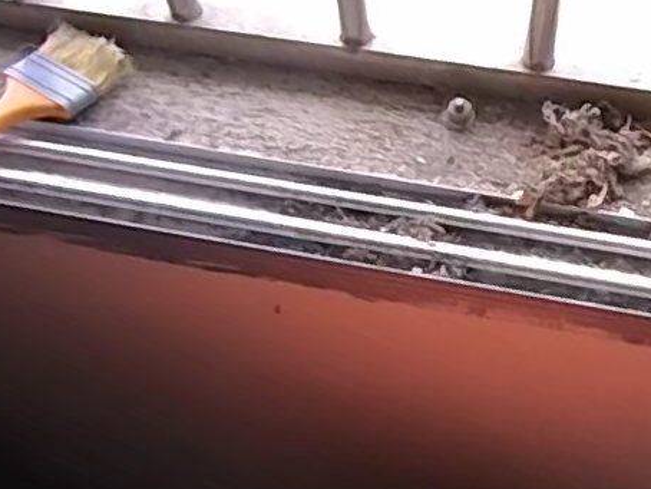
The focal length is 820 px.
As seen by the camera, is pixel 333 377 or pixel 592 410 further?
pixel 333 377

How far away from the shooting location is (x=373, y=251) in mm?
432

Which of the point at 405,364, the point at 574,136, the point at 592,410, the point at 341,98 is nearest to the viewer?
the point at 574,136

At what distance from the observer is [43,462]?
1.11 m

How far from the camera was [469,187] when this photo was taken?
0.47 meters

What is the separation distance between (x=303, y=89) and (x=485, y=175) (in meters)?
0.13

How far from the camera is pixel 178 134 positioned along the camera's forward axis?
19.97 inches

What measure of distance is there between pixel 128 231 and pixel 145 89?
11.3 centimetres

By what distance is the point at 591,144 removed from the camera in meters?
0.46

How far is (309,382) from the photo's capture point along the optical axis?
1197 millimetres

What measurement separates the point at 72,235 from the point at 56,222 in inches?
0.43

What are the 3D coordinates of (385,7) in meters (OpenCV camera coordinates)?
(0.154, -0.596, 2.038)

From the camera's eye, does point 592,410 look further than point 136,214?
Yes

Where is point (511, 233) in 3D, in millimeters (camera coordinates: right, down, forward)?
(102, -7, 439)

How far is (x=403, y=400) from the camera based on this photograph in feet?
3.82

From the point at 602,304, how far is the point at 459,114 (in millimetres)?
147

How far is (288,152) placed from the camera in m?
0.49

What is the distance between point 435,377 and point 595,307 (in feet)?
2.47

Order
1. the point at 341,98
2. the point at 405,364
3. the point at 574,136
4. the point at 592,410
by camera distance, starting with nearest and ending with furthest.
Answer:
the point at 574,136 → the point at 341,98 → the point at 592,410 → the point at 405,364

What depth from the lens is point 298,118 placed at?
0.51 m

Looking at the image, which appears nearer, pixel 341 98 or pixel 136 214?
pixel 136 214

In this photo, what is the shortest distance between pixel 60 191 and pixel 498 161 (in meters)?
0.25

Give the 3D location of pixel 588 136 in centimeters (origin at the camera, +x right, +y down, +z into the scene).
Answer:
(15.2, -6.2, 45.5)
